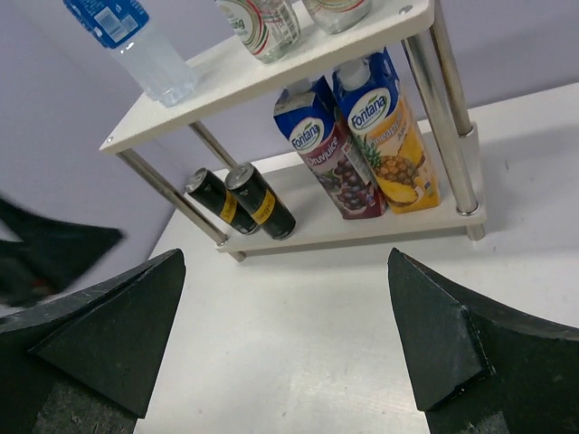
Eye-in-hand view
Measured from the camera, the closer of the bottle at (x=123, y=29) and the dark can at (x=246, y=183) is the bottle.
The dark can at (x=246, y=183) is roughly 0.050 metres across.
Seen from the camera, the shelf leg at (x=136, y=162) lies at a depth of 0.573 metres.
Judging from the image, the dark can at (x=246, y=183) is about 0.150 metres long.
